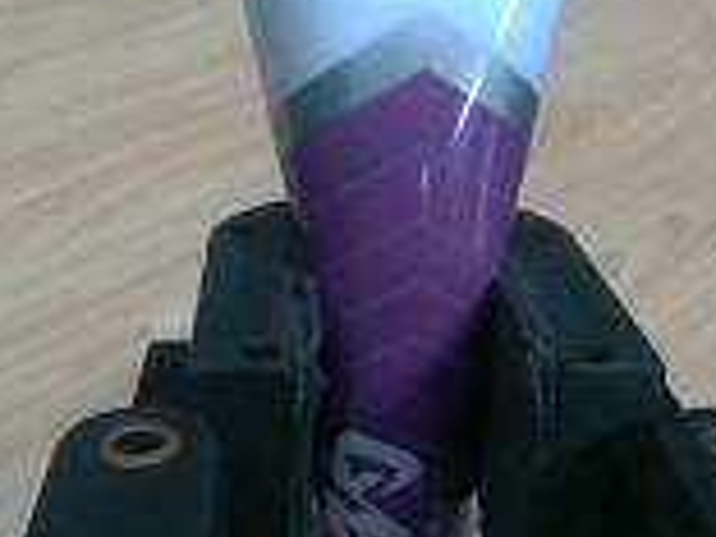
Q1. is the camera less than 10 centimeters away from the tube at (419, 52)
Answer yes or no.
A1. Yes

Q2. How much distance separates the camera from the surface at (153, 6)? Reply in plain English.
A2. Estimated at 41.7 centimeters.

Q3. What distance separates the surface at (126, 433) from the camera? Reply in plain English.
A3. It's roughly 7.3 centimeters from the lens.

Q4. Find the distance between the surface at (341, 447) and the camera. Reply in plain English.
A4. Somewhere near 8.9 centimeters.

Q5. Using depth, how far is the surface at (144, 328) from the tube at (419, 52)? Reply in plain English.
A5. Best guess: 26.5 centimeters.

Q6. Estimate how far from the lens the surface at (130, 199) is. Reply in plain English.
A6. I'd estimate 35.7 centimeters.

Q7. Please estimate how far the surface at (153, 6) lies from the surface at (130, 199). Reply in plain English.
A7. ~10.5 centimeters

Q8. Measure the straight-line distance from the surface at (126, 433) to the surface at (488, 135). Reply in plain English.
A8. Around 3.7 centimeters, point to point.

